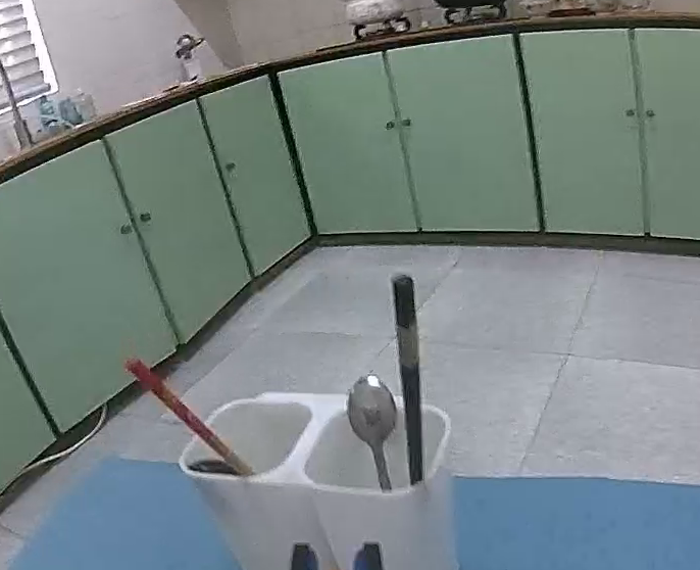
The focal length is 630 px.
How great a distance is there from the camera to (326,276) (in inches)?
91.83

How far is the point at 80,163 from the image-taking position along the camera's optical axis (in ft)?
5.282

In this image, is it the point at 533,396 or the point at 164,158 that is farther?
the point at 164,158

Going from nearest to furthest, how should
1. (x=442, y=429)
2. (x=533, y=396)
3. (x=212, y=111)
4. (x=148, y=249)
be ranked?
(x=442, y=429)
(x=533, y=396)
(x=148, y=249)
(x=212, y=111)

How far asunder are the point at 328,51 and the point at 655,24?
1.155 m

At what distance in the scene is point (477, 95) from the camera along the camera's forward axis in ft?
6.713

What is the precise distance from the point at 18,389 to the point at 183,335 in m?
0.595

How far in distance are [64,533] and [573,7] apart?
6.873 feet

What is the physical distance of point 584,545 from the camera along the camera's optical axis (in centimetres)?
37.3

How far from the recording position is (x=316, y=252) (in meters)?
2.585

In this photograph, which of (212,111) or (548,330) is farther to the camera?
(212,111)

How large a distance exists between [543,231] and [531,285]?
0.329 metres

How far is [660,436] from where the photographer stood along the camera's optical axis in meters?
1.175

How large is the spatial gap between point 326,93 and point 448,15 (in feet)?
1.815

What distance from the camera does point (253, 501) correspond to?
33.0 cm

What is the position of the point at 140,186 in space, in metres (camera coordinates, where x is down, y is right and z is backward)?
(-0.313, -0.619, -1.800)

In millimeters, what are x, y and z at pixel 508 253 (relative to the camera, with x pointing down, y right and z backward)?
(-121, 555, -2169)

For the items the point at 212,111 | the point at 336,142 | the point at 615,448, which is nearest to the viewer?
the point at 615,448

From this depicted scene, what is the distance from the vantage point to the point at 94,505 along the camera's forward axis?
52.0 centimetres

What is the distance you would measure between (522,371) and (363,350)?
0.466 meters

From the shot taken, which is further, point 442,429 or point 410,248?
point 410,248

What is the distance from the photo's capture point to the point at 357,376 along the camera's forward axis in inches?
64.78

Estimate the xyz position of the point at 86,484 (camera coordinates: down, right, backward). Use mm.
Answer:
(188, -261, -556)
